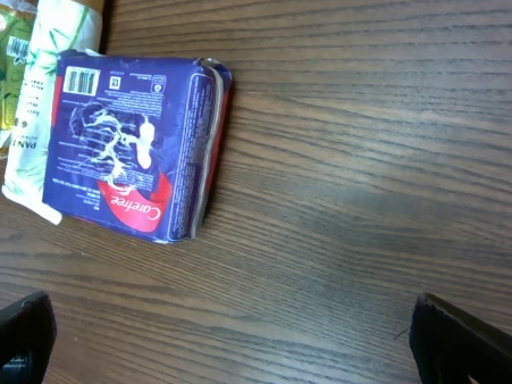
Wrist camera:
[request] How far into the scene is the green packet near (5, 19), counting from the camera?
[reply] about 30.5 centimeters
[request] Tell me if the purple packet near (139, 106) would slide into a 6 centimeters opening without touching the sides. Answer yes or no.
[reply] no
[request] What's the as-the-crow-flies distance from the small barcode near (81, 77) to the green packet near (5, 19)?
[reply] about 11.3 centimeters
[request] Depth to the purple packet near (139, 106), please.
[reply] about 24.1 centimeters
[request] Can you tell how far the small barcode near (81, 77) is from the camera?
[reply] about 25.9 centimeters
